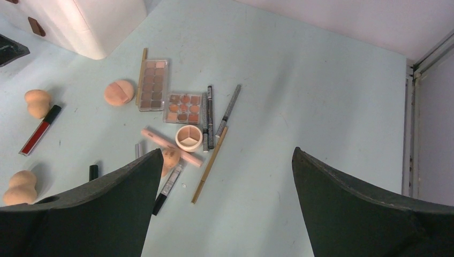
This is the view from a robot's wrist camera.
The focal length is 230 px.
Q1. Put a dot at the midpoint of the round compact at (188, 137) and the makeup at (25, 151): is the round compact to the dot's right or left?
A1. right

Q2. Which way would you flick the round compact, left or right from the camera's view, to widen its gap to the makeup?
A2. right

